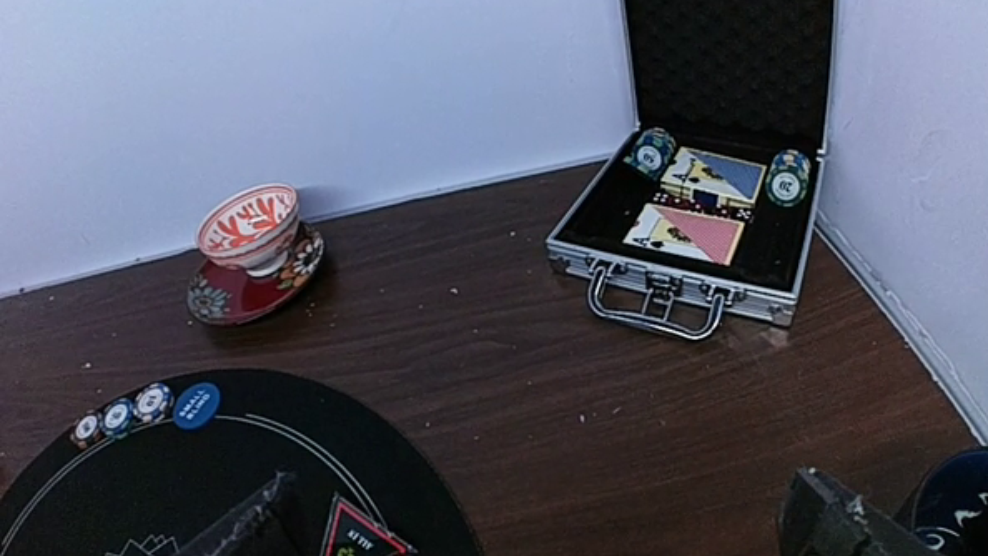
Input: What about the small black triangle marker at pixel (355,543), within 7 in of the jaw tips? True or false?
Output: false
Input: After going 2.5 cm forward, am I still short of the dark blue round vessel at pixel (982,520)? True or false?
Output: true
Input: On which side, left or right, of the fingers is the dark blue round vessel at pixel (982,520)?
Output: right
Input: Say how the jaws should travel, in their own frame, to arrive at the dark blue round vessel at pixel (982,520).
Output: 9.2 in right, 5.7 in down, 2.4 in forward
